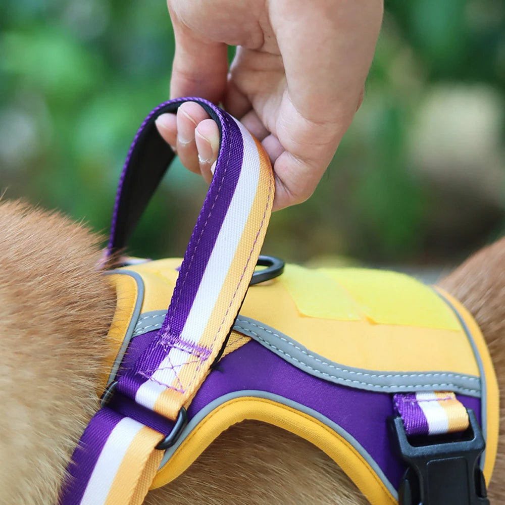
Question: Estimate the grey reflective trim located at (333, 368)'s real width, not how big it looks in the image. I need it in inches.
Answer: 0.4 in or so.

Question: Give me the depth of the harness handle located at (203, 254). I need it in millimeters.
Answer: Roughly 433 mm from the viewpoint.

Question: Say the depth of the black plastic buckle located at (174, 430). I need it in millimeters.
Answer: It's 404 mm away.

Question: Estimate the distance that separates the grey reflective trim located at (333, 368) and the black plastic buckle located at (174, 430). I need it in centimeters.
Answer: About 9.7 cm, straight-line.

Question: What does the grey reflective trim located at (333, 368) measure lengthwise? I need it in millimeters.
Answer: It's 192 mm long.

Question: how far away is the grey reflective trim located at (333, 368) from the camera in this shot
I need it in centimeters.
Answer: Roughly 45.0 cm.

